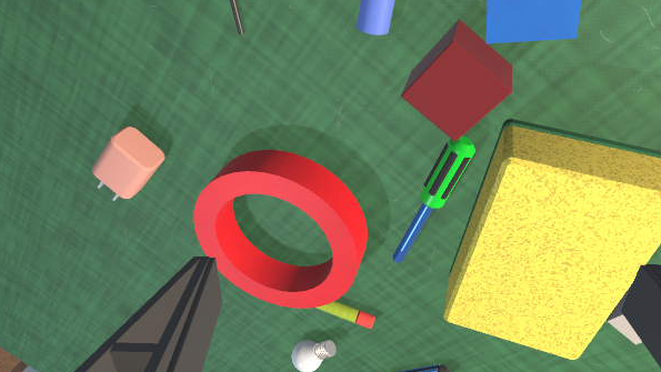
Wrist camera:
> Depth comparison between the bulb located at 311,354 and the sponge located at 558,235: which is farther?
The bulb
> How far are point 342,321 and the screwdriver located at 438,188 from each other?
14.8 centimetres
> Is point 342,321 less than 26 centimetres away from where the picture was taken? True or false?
False
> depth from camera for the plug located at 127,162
28.1 centimetres
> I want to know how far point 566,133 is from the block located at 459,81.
6.3 centimetres
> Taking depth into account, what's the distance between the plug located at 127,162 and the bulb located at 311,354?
18.6 centimetres
